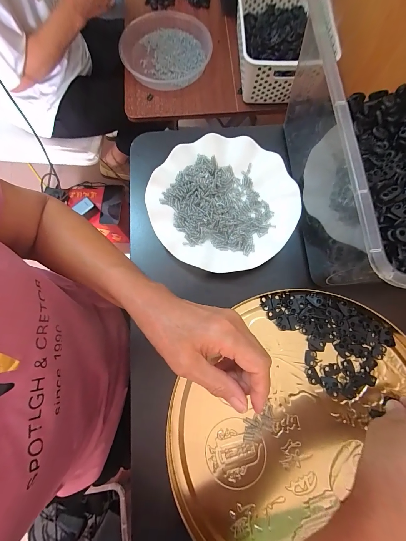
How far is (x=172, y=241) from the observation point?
296mm

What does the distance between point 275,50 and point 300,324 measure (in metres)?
0.690

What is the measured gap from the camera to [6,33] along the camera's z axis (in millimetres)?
528

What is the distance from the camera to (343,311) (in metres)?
0.289

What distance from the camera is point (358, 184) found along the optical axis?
0.572ft

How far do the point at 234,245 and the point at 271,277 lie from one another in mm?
62

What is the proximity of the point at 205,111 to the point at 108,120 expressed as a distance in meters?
0.383

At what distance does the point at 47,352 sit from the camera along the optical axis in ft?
0.739

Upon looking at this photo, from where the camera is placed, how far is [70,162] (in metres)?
0.828

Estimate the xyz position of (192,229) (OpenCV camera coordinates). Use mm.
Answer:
(-14, -51, 307)

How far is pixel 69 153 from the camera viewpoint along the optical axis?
806 millimetres

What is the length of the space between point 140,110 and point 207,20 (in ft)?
1.271

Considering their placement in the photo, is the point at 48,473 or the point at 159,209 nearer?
the point at 48,473

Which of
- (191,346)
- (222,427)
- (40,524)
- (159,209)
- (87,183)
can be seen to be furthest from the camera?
(87,183)

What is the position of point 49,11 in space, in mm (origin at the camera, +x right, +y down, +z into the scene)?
(-391, -659, 619)

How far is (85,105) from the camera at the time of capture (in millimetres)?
780

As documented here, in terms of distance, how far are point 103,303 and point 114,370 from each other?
0.107 meters

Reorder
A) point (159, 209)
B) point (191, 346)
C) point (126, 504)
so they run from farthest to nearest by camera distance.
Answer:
point (126, 504), point (159, 209), point (191, 346)

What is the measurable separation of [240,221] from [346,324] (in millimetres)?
176

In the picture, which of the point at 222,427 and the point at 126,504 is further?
the point at 126,504

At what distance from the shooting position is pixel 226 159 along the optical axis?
334 millimetres

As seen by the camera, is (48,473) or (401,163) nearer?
(48,473)

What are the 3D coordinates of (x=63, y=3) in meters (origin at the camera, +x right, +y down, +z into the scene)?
(-0.349, -0.668, 0.608)
